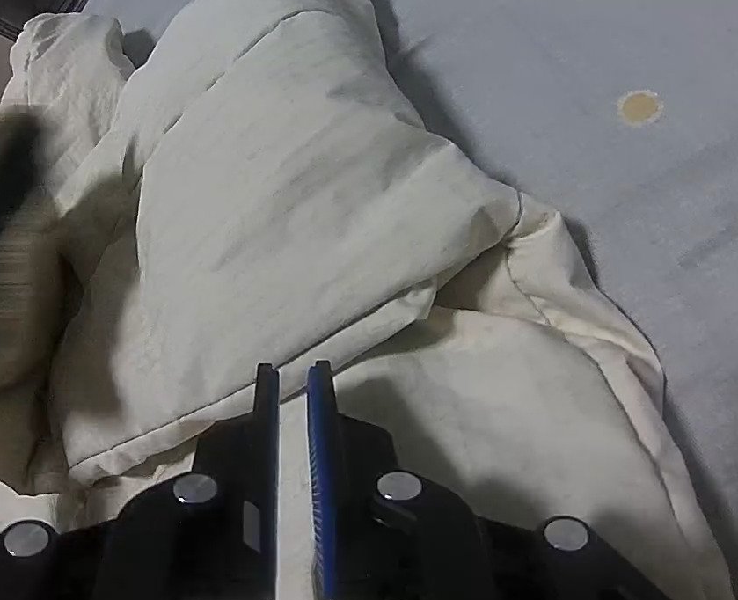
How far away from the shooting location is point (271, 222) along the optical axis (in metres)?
0.143

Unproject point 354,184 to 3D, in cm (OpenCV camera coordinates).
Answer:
(-0.4, -3.0, 13.7)

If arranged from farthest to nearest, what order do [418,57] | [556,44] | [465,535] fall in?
[418,57]
[556,44]
[465,535]

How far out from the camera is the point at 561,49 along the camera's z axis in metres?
0.151

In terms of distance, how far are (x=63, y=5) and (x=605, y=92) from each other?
1.891m

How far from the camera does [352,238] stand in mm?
135

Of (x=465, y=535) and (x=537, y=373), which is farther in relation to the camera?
(x=537, y=373)

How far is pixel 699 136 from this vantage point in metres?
0.118

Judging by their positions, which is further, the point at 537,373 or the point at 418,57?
the point at 418,57

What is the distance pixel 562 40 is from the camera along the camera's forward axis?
152 millimetres

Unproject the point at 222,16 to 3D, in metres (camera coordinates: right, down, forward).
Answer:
(-0.057, -0.115, 0.191)

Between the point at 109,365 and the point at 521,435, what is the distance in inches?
6.09

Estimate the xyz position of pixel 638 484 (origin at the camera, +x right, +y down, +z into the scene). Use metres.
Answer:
(0.051, 0.035, 0.088)

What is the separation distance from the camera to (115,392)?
0.184 m

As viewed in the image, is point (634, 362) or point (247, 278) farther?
point (247, 278)

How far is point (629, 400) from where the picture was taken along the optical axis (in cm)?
10.2

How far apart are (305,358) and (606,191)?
0.299 ft

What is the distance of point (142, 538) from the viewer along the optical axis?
66 mm

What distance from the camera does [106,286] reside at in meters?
0.209

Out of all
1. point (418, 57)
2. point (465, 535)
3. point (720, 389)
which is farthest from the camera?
point (418, 57)

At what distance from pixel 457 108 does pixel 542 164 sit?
0.041 meters

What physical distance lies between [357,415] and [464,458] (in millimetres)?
33
